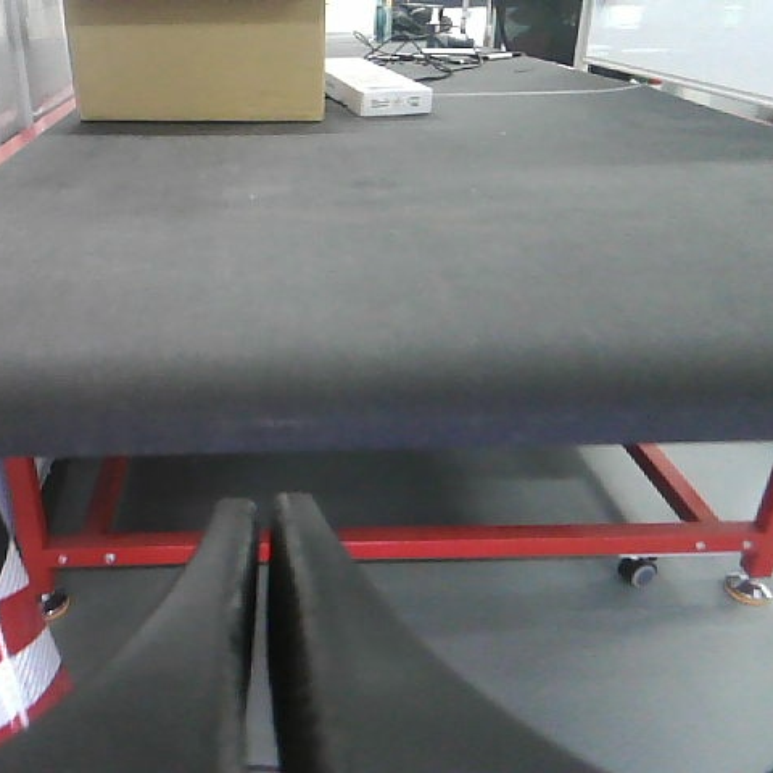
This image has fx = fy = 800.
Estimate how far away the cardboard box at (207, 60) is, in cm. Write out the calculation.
Real size ~ 43.4 cm
Edge pixels: (73, 60), (322, 60)
Size in the image = 322 - 73 = 249 px
Distance from the camera = focal length * real size / size in the image = 800 * 43.4 / 249 = 139.4 cm
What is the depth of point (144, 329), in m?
0.622
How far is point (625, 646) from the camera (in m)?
1.326
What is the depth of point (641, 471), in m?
1.785
